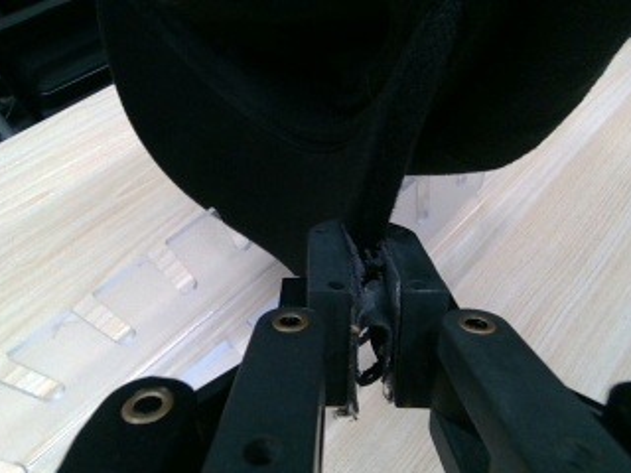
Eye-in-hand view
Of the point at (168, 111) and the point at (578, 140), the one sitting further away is the point at (578, 140).
